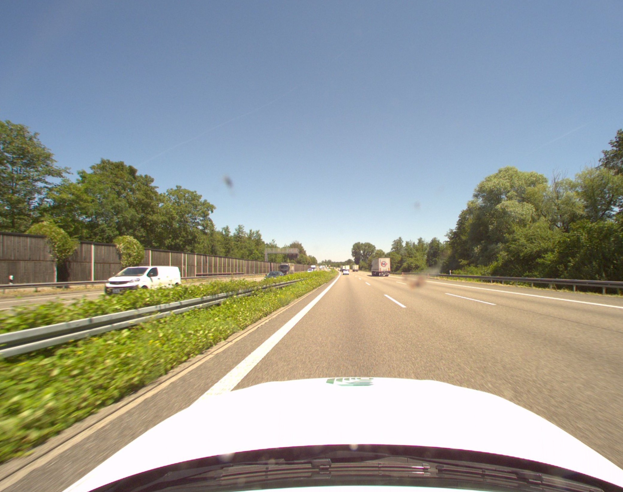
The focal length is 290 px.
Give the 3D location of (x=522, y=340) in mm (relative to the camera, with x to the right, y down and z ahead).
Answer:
(4330, 1906, 5361)

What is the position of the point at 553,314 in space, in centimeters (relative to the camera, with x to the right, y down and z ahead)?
(755, 209, 808)

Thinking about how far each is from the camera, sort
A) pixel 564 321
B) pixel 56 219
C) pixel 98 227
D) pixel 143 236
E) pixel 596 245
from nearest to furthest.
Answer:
pixel 564 321 < pixel 596 245 < pixel 56 219 < pixel 98 227 < pixel 143 236

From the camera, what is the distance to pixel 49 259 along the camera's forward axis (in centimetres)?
2580

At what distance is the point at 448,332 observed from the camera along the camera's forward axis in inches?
252

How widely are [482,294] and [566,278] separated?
8704mm

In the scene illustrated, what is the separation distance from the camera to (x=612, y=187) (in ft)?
121

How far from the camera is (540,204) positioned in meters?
44.1

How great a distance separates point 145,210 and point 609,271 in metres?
50.8

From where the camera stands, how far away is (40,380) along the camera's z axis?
3.63m

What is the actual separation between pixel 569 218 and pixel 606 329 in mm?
48332

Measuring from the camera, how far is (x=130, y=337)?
18.1 feet

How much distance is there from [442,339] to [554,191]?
52026 mm

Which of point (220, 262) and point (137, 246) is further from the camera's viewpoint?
point (220, 262)

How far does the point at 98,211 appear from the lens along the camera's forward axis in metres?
33.3

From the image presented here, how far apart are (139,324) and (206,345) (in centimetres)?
169

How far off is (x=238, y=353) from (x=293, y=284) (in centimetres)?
1607

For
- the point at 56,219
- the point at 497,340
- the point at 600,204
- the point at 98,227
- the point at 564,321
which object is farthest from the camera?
the point at 600,204

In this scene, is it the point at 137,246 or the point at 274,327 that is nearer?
the point at 274,327

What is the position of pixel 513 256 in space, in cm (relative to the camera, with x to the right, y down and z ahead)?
(2076, 108, 2763)

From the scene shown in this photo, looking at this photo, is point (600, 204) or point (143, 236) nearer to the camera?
point (143, 236)

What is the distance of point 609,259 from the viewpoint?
1591 cm

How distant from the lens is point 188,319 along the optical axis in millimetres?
7188
